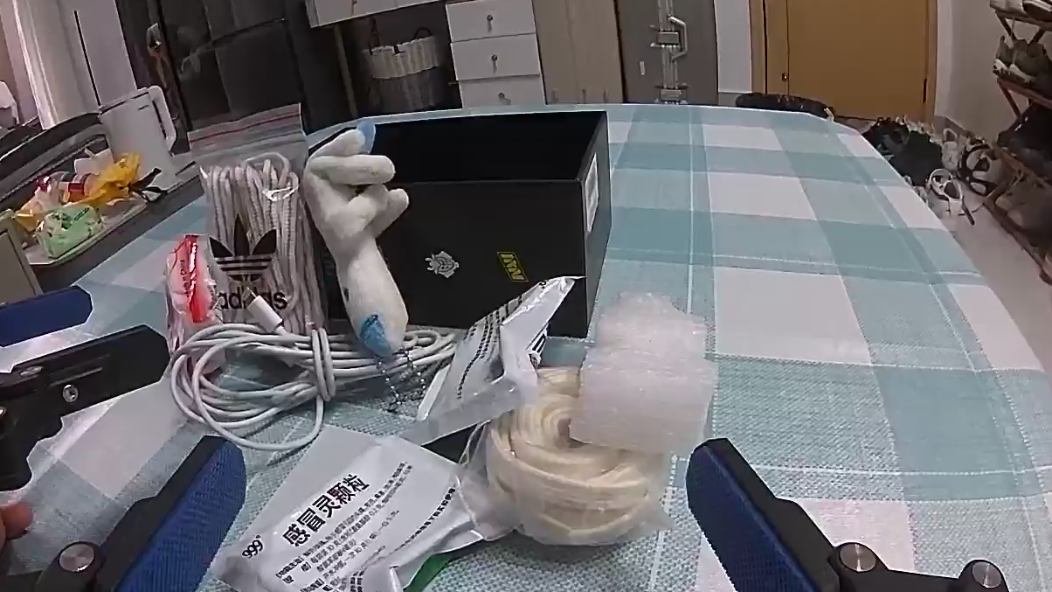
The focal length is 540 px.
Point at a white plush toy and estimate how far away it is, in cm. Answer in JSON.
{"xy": [351, 215], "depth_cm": 20.1}
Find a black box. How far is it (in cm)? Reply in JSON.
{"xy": [511, 196], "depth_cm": 20.9}
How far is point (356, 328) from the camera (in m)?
0.205
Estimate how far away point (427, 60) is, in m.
2.047
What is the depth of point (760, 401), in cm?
18.4
